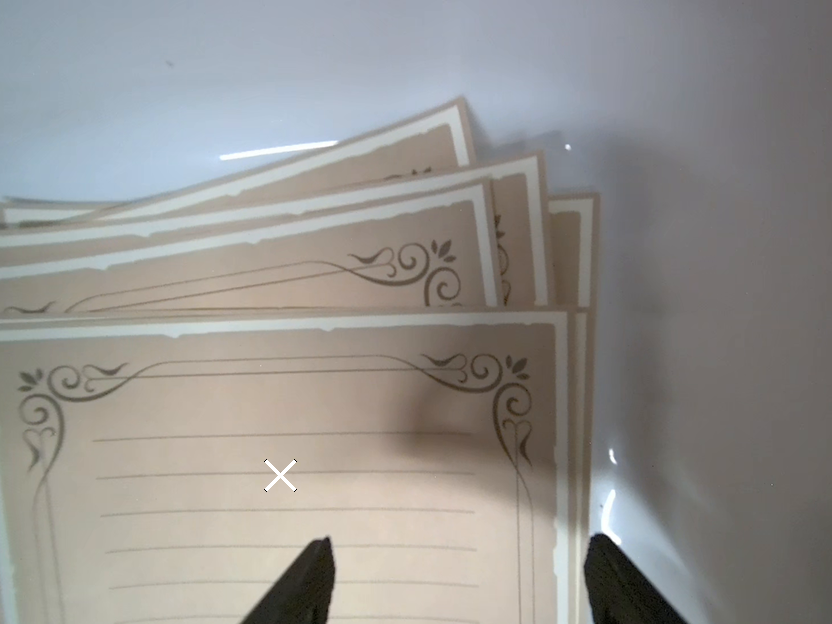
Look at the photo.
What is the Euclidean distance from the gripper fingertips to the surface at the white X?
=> 0.064 meters.
